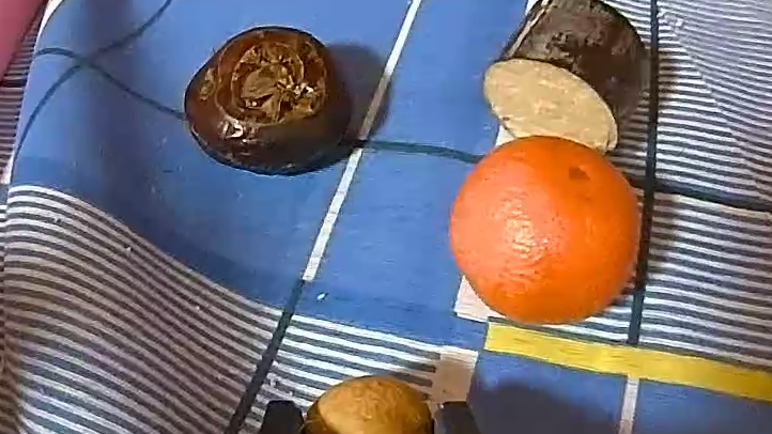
- Suppose the big orange seen at <543, 228> moved straight down the image without any sideways drift. Would it end up in the left half of the frame? Answer in JSON.
- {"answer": "no"}
- Measuring horizontal pixel position from the image's left edge, is the big orange seen at <543, 228> farther from that edge than the dark wrinkly fruit seen at <268, 99>? Answer in JSON.
- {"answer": "yes"}
- Starting at the middle of the photo, does the path to the dark wrinkly fruit seen at <268, 99> head away from or towards the left border? Answer in JSON.
- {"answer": "towards"}
